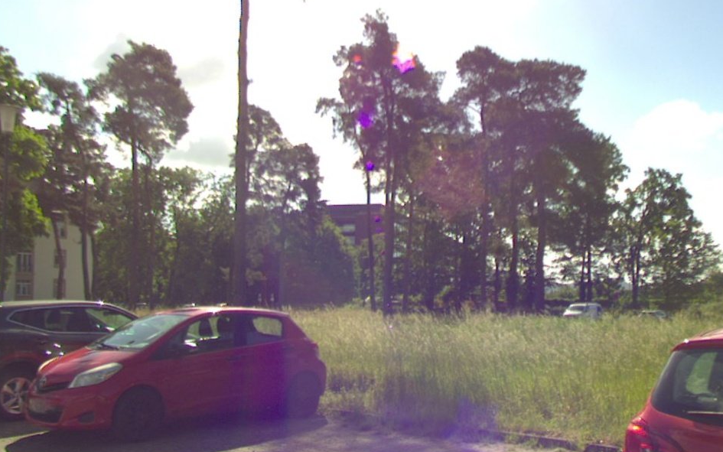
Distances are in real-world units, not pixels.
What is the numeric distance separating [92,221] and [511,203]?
1631 inches

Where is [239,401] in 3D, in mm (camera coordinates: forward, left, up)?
(9473, 1521, -2129)

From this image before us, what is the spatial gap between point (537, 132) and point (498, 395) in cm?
4442

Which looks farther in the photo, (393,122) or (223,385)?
(393,122)

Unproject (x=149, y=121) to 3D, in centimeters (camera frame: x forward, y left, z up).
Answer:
(5326, 1452, 692)

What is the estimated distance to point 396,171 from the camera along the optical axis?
2205 inches

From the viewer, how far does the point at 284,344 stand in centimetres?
1019

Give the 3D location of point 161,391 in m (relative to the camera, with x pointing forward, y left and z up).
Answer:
(8.69, 2.29, -1.84)

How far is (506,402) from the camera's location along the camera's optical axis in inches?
379

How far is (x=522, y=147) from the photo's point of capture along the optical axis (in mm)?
51650

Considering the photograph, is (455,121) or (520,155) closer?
(455,121)

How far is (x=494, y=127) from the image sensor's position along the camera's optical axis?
181 feet

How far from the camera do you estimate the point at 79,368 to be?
8.86 metres

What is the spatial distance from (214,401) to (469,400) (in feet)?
10.5

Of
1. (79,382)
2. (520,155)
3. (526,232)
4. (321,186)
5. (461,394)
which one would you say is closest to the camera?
(79,382)

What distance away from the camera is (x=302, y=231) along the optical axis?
246ft

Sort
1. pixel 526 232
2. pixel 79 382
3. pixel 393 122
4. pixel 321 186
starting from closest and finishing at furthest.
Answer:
pixel 79 382 → pixel 393 122 → pixel 526 232 → pixel 321 186

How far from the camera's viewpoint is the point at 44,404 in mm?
8735

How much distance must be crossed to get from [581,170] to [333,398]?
41541 mm

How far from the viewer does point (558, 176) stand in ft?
188

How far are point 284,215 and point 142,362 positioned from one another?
217 feet

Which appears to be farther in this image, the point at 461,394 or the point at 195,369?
the point at 461,394

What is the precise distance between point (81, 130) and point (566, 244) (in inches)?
1754
